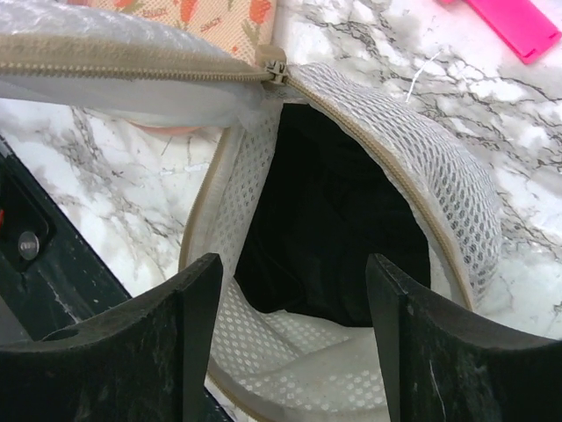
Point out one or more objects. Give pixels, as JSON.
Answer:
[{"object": "bra", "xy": [329, 211]}]

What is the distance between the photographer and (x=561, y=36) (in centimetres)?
22.4

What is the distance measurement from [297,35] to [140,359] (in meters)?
0.283

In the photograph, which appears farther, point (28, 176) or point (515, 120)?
point (28, 176)

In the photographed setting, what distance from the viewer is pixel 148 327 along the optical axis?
8.4 centimetres

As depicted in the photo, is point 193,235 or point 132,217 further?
point 132,217

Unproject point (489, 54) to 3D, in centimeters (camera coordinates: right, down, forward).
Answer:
(14.1, -10.6, 24.7)

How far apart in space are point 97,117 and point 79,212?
96mm

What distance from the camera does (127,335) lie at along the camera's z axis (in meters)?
0.076

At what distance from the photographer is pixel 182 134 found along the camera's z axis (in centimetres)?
34.6

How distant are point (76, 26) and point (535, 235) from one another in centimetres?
26.5

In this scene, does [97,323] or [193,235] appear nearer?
[97,323]

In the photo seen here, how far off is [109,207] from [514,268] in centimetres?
35.2

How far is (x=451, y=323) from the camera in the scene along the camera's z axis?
76 millimetres

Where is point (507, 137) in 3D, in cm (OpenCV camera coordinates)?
(15.1, -4.9, 24.3)

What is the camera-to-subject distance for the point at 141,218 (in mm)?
365

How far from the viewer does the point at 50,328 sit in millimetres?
407

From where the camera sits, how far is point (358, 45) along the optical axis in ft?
0.927
